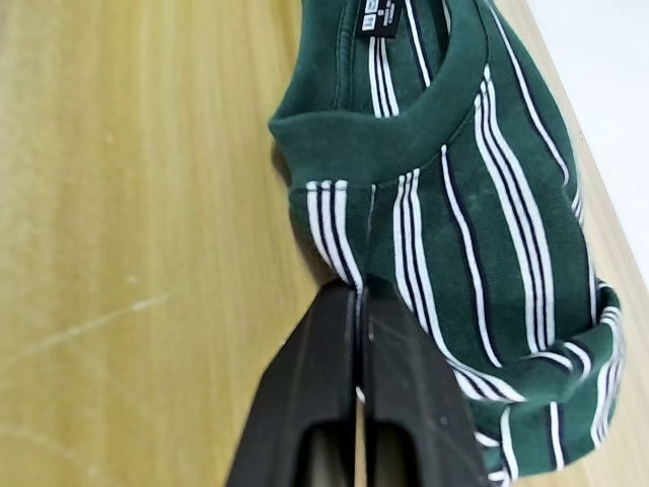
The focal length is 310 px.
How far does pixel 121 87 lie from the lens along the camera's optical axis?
0.09 metres

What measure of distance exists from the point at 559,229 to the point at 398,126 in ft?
0.26

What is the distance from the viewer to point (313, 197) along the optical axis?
0.302 feet

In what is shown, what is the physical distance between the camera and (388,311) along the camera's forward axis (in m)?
0.07

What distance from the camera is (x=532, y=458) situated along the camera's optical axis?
110mm

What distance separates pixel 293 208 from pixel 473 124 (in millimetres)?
93

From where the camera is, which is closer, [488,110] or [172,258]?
[172,258]

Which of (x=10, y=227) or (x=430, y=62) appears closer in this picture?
(x=10, y=227)

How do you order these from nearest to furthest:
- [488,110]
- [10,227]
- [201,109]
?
[10,227]
[201,109]
[488,110]

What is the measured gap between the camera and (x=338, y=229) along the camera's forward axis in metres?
0.09

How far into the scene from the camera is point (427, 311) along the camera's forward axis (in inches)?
4.69

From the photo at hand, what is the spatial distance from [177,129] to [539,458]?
16.9 centimetres

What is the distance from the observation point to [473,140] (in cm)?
13.3

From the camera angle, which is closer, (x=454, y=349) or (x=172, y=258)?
(x=172, y=258)

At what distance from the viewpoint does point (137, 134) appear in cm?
9.3

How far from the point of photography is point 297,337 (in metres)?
0.07

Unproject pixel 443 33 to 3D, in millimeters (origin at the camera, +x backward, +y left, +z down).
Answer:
(-139, -50, -103)

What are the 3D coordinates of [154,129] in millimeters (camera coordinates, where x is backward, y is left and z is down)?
(-96, 55, -41)

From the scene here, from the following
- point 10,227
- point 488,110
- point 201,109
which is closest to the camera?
point 10,227

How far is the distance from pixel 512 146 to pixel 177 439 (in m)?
0.16

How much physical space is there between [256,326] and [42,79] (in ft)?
0.30

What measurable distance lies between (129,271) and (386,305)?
7.0 centimetres

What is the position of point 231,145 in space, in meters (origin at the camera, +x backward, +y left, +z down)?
(-0.107, 0.035, -0.040)
